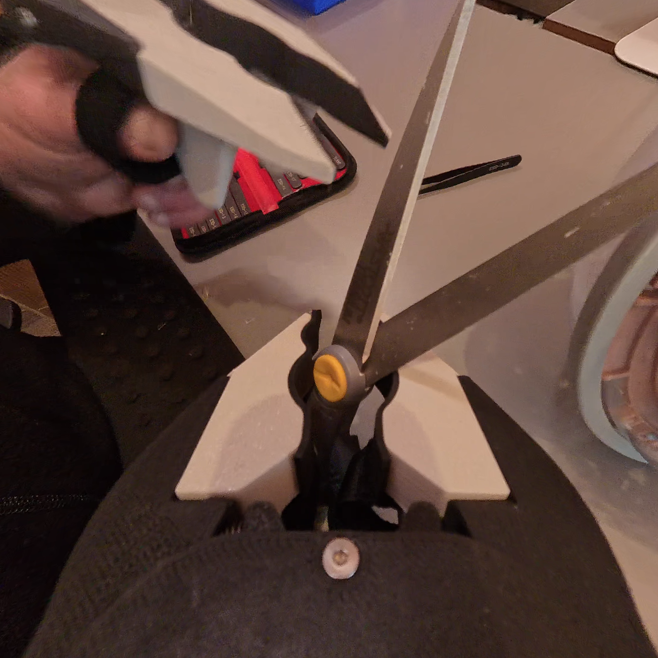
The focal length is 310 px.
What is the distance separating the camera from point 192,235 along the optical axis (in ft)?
0.977

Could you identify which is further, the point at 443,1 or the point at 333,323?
the point at 443,1

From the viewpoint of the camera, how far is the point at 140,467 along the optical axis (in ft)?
0.223

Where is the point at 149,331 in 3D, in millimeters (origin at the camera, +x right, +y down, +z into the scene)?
(-133, 3, 242)

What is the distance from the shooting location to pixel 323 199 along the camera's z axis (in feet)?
0.985

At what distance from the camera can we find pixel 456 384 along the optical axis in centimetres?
8.8

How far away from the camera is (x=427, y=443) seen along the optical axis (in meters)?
0.071

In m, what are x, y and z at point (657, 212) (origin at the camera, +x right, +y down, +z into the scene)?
(0.091, -0.032, 0.082)

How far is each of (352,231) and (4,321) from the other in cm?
47.4

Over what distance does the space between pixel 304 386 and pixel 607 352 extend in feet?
0.373

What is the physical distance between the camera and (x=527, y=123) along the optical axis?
0.292m

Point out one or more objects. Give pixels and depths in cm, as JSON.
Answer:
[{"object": "container", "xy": [656, 353], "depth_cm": 10.5}]

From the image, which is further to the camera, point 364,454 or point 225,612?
point 364,454

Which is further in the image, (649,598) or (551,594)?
(649,598)

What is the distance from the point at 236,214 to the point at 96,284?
13.1 cm

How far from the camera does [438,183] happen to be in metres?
0.272

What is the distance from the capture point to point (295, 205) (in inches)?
11.57

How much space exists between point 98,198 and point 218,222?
0.400 ft
